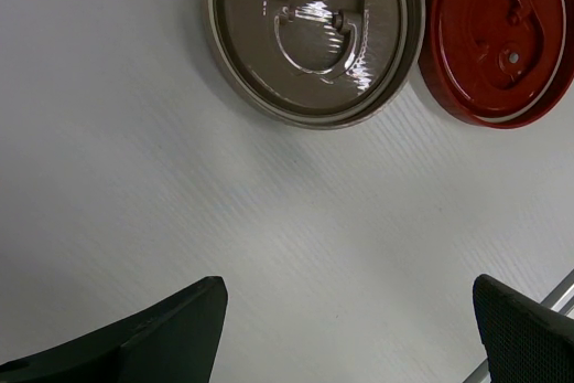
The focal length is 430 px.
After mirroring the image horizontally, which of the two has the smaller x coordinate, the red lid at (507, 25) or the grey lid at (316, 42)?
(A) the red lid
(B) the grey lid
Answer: A
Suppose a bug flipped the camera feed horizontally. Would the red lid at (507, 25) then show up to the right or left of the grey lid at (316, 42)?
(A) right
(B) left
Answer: B
